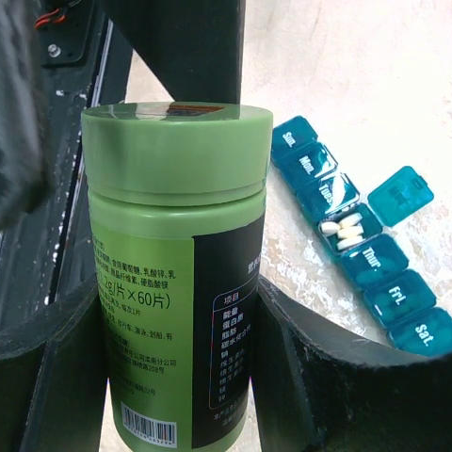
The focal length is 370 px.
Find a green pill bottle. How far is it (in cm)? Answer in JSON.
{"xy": [177, 169], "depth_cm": 7.7}
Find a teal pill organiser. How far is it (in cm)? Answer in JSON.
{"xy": [398, 298], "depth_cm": 24.5}
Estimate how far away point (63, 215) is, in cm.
35.1
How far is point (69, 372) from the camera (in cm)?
8.3
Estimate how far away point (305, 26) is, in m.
0.350
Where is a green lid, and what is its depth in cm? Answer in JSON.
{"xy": [153, 153], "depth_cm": 7.6}
